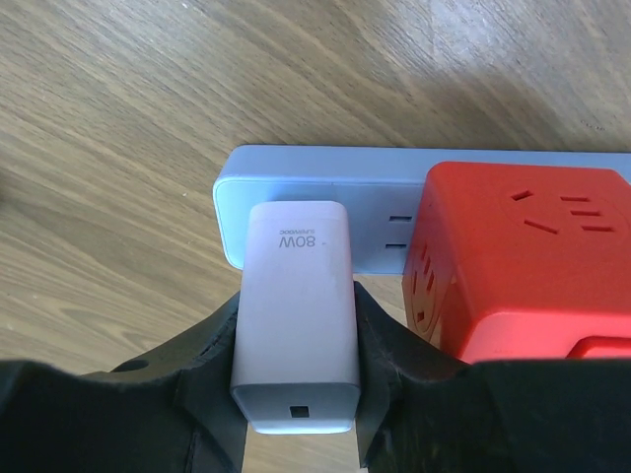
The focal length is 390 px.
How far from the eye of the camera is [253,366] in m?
0.094

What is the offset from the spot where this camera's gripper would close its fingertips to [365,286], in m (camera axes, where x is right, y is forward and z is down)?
(0.029, 0.047, 0.004)

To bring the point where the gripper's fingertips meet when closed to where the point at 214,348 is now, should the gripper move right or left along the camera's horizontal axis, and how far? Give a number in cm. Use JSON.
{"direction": "left", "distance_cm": 1.8}

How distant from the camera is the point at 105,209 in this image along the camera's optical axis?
172 mm

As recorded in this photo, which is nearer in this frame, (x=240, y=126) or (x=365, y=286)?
(x=240, y=126)

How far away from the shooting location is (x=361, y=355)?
95mm

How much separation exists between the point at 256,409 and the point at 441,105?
4.46 inches

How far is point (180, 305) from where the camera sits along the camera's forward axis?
21.4 cm

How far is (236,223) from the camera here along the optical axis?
0.138 metres

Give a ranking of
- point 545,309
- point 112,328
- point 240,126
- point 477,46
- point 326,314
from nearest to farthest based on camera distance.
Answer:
1. point 545,309
2. point 326,314
3. point 477,46
4. point 240,126
5. point 112,328

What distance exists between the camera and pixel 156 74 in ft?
0.433

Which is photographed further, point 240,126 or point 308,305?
point 240,126

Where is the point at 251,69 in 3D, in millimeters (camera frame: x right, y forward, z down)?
(-22, 130, -57)

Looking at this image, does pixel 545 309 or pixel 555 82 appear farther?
pixel 555 82

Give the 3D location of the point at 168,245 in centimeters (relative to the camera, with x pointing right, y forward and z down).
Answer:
(-7.1, 18.4, 0.3)

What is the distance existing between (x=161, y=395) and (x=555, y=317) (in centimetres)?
7.3

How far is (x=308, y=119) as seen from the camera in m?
0.140

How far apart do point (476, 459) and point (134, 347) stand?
25.0 centimetres

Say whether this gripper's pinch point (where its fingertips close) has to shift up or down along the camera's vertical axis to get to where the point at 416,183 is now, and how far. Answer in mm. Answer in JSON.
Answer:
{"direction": "up", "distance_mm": 37}

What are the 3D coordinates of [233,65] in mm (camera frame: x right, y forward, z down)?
(-28, 129, -58)

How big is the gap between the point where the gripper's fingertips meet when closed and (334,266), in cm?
4.3

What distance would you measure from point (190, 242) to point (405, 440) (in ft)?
0.479

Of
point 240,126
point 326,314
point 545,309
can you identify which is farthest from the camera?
point 240,126

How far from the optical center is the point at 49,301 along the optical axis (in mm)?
217

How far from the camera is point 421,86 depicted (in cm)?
13.1

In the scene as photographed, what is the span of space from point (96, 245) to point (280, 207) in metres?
0.117
